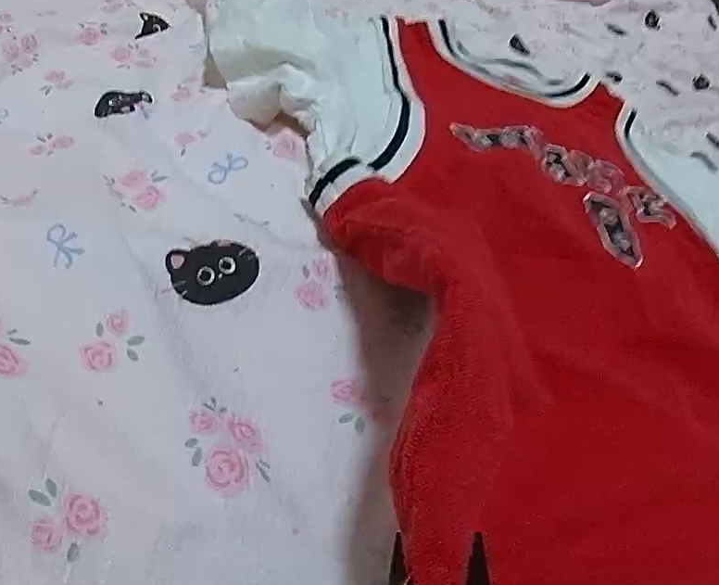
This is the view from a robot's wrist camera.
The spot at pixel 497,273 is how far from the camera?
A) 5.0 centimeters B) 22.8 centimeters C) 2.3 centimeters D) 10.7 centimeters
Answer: B)
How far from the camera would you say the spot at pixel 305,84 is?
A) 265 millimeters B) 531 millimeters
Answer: A)
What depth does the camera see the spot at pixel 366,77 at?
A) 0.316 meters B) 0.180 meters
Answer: A)
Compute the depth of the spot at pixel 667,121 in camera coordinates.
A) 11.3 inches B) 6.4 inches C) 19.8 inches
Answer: C)
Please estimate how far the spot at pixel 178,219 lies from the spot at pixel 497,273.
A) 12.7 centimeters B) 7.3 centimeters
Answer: A)
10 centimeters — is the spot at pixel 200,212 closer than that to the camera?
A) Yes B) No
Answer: B)
